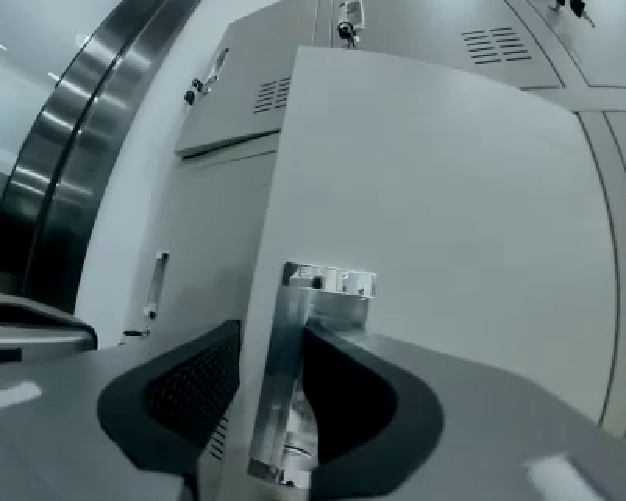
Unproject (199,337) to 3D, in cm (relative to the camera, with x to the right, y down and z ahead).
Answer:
(-4.3, 3.5, 8.3)

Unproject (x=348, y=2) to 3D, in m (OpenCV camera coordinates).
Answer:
(0.081, -0.423, 0.276)

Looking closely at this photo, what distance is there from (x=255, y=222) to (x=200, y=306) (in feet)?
0.422

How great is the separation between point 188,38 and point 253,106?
1.193 ft

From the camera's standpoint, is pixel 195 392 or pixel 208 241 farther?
pixel 208 241

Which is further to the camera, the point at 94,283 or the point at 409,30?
the point at 94,283

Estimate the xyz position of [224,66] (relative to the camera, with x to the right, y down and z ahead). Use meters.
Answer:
(-0.177, -0.380, 0.372)

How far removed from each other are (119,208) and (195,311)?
0.249 meters

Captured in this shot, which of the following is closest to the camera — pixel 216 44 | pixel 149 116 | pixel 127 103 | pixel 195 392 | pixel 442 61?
pixel 195 392

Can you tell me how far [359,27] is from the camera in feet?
0.837

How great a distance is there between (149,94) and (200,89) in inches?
4.38

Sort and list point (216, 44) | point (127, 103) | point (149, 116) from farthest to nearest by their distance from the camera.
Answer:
point (216, 44) → point (149, 116) → point (127, 103)

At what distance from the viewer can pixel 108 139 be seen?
0.918 feet

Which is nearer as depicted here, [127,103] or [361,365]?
[361,365]

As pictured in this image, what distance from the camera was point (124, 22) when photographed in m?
0.346

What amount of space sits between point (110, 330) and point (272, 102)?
1.564ft

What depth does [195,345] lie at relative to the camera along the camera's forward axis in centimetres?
7.7

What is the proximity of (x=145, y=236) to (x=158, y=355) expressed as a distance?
1.355 feet

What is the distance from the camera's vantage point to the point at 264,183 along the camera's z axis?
274mm

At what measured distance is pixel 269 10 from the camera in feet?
1.226

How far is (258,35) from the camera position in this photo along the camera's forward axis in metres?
0.357

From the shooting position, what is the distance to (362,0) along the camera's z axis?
0.861 ft

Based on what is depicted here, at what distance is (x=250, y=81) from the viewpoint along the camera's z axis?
326 mm
